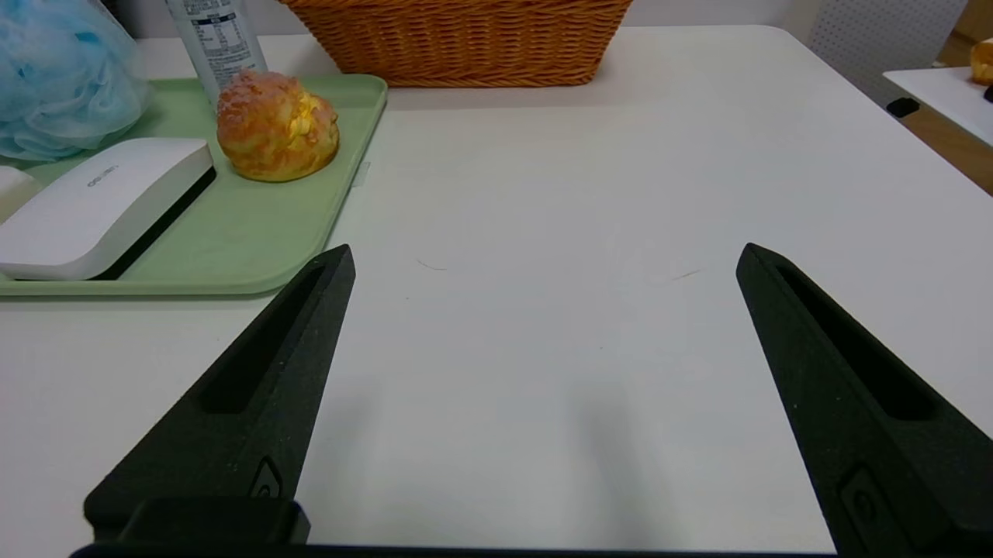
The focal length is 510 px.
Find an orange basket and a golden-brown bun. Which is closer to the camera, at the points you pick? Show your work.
Orange basket: pixel (429, 43), depth ~ 41.1 cm
Golden-brown bun: pixel (277, 121), depth ~ 31.3 cm
Compare the depths: 31.3 < 41.1
Closer: golden-brown bun
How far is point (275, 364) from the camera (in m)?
0.087
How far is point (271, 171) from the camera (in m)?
0.322
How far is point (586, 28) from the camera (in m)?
0.395
